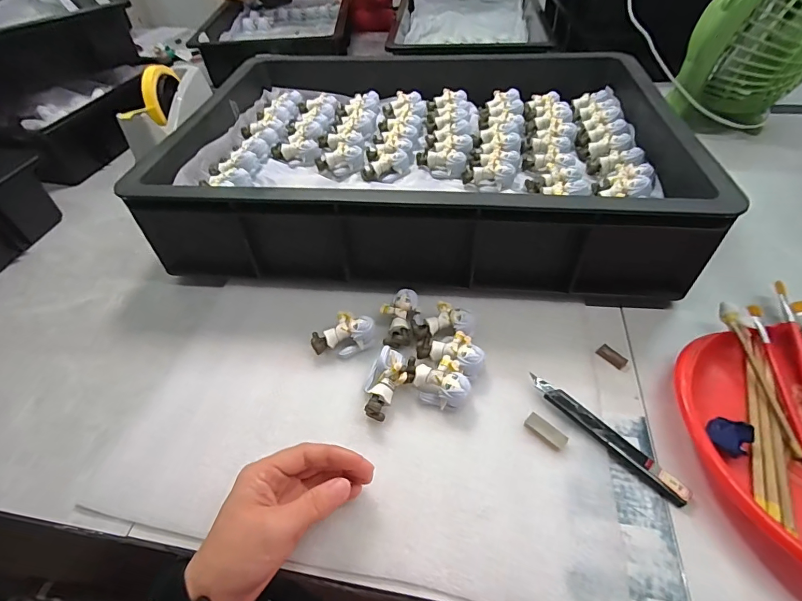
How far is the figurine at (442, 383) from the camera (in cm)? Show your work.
Endpoints: (407, 381), (469, 381)
Real size: about 5.6 cm
Apparent size = 469 - 407 = 62 px
Focal length: about 410 px
Distance from the camera = focal length * real size / apparent size = 410 * 5.6 / 62 = 37.0 cm
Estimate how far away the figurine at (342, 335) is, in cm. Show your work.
Endpoints: (311, 334), (373, 334)
Real size: about 6.2 cm
Apparent size = 373 - 311 = 62 px
Distance from the camera = focal length * real size / apparent size = 410 * 6.2 / 62 = 41.0 cm
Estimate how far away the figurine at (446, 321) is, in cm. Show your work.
Endpoints: (412, 324), (471, 316)
Real size: about 6.0 cm
Apparent size = sqrt((471 - 412)^2 + (324 - 316)^2) = 60 px
Distance from the camera = focal length * real size / apparent size = 410 * 6.0 / 60 = 41.0 cm
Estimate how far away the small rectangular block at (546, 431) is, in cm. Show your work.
Endpoints: (527, 417), (565, 445)
Real size: about 4.0 cm
Apparent size = sqrt((565 - 527)^2 + (445 - 417)^2) = 47 px
Distance from the camera = focal length * real size / apparent size = 410 * 4.0 / 47 = 34.9 cm
